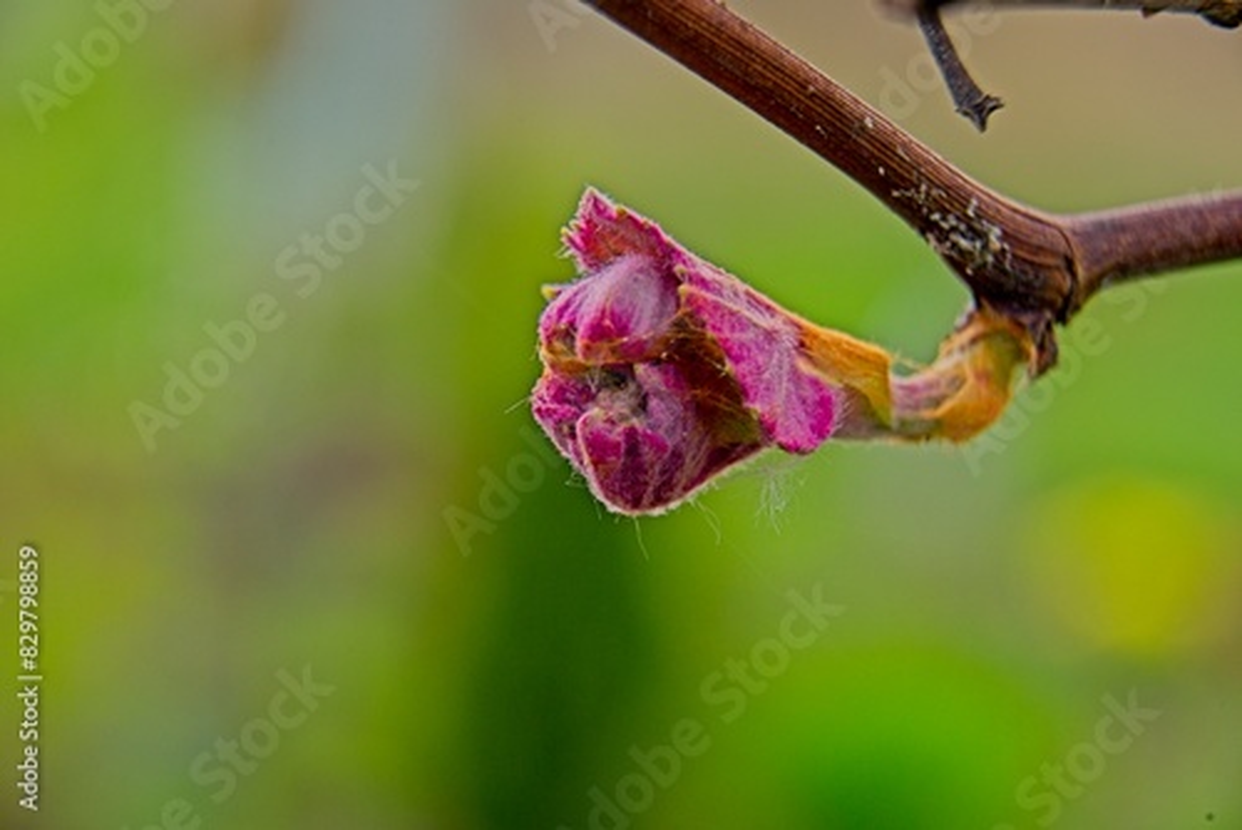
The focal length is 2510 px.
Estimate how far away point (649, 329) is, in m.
0.153
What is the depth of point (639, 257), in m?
0.155
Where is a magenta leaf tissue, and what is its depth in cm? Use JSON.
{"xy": [681, 366], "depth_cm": 15.6}
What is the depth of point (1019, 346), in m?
0.165
